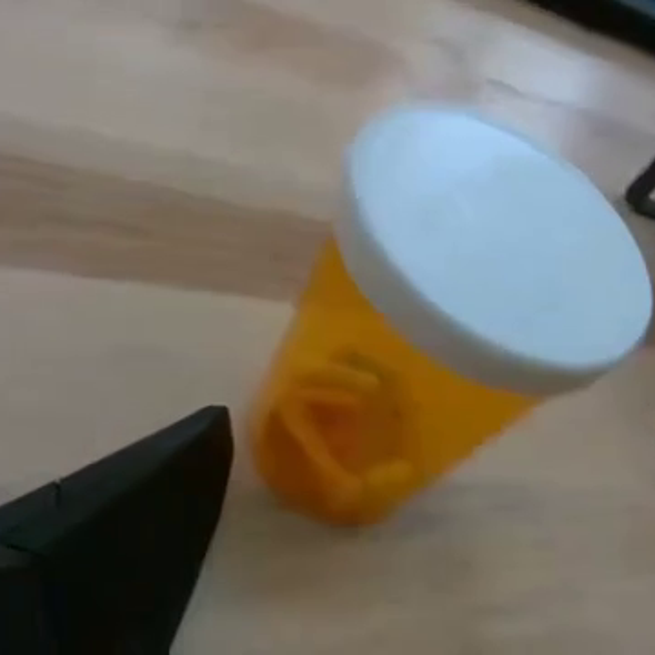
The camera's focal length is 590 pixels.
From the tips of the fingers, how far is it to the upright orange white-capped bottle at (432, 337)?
The gap is 1.8 in.
